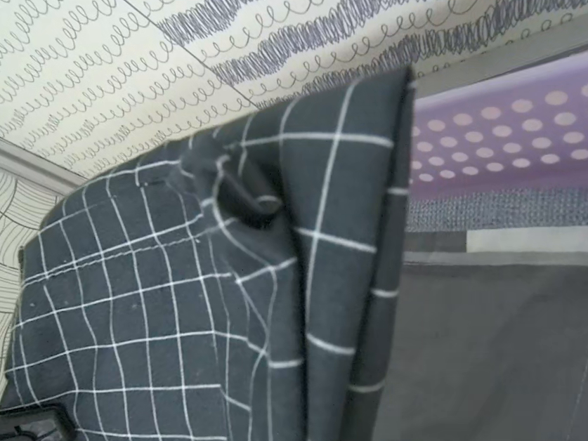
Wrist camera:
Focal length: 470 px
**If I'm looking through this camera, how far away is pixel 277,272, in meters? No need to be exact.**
0.09 m

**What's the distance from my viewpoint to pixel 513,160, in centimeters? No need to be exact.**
27 cm

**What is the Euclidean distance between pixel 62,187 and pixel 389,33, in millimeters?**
522 mm

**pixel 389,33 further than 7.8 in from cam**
Yes

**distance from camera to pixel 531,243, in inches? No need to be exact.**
9 in

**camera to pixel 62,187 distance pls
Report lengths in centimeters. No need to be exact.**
69 cm

